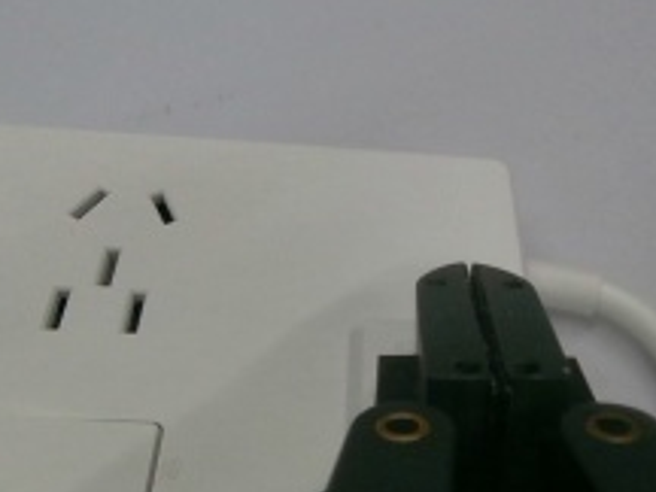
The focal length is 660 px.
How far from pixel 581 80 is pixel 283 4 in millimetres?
94

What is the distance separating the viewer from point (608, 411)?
6.9 centimetres

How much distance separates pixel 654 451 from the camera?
0.062 meters

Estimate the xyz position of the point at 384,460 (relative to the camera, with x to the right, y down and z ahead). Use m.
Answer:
(0.006, 0.022, 0.065)

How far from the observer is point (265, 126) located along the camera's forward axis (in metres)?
0.179

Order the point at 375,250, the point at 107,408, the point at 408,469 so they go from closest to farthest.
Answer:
the point at 408,469 < the point at 107,408 < the point at 375,250

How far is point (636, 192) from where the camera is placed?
168 millimetres

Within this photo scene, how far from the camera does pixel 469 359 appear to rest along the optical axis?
7.7 cm

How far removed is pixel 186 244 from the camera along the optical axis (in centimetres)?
12.5

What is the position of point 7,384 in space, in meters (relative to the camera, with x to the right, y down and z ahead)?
(-0.050, 0.022, 0.108)

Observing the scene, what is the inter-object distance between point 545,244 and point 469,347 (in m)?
0.087

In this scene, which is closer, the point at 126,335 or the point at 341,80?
the point at 126,335

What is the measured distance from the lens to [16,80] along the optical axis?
187 millimetres

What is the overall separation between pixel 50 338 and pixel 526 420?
0.259ft

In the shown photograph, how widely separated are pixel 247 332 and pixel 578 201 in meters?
0.097

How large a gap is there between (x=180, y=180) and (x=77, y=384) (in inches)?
1.76

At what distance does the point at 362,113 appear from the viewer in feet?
0.599

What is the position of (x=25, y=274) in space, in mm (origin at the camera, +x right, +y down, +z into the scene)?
(-52, 5, 120)

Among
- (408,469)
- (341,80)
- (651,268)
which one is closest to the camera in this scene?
(408,469)

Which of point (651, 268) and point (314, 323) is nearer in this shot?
point (314, 323)

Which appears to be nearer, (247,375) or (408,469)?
(408,469)

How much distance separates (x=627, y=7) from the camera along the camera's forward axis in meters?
0.219

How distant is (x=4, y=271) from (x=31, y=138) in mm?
32
